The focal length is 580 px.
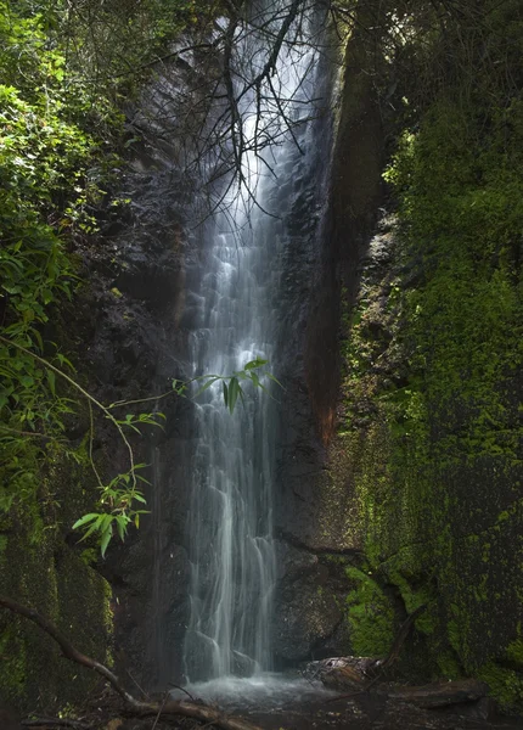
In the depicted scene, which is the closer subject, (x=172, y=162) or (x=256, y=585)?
(x=256, y=585)

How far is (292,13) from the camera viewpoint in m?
2.98

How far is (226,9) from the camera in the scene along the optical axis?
349cm

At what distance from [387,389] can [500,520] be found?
1.71 m

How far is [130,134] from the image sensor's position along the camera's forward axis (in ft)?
23.3

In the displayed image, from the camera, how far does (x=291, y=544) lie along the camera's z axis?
5.81 metres

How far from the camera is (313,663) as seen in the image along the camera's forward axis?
5266mm

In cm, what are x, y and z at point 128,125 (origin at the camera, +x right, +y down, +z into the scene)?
(-164, -295, 710)

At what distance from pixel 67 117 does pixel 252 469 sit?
13.4ft

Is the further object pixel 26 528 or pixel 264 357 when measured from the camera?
pixel 264 357

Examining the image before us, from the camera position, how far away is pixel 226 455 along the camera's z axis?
623cm

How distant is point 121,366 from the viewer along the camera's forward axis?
5.77 metres

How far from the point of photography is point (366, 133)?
6.84m

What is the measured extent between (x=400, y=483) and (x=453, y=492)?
2.08 feet

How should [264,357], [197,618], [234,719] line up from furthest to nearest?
[264,357] > [197,618] > [234,719]

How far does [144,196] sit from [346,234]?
8.02ft

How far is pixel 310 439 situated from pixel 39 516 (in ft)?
9.57

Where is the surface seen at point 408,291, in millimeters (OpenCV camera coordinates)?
(1483, -745, 5832)

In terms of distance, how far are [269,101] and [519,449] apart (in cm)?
312

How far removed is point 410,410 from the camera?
5.40 m

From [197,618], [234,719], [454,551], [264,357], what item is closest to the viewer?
[234,719]

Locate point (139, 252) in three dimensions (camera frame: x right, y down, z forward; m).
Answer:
(-1.37, -1.26, 6.48)
